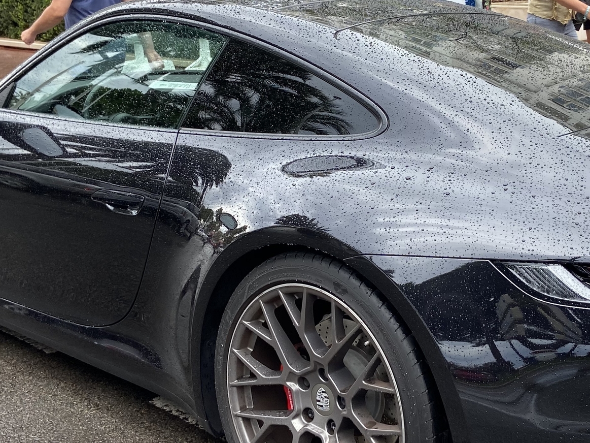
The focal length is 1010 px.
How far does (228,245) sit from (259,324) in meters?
0.24

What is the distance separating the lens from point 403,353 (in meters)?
2.43

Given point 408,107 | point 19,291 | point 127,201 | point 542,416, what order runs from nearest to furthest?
point 542,416
point 408,107
point 127,201
point 19,291

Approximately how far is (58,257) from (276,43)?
1.12 m

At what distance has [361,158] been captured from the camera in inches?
105

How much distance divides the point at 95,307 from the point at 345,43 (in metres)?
1.23

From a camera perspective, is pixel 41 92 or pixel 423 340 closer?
pixel 423 340

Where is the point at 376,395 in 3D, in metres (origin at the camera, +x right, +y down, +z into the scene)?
(0.21, 0.45, 2.60)

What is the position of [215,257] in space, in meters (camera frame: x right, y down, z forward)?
(-0.22, 0.10, 2.87)

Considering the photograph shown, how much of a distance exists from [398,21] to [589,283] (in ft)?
4.33

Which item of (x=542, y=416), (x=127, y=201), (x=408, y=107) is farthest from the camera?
(x=127, y=201)

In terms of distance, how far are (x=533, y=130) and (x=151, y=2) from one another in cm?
162

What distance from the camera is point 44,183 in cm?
355

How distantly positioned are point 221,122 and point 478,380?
1207 millimetres

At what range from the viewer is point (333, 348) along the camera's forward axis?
2646mm

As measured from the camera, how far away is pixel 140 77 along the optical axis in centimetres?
349

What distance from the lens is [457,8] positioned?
11.6ft

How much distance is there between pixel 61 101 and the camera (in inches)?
148

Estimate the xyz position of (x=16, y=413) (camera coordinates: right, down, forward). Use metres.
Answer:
(-0.99, 0.68, 3.77)

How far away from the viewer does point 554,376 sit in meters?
2.20

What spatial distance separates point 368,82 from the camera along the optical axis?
2.79 meters

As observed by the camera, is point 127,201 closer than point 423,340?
No

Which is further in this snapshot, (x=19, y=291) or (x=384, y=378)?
(x=19, y=291)
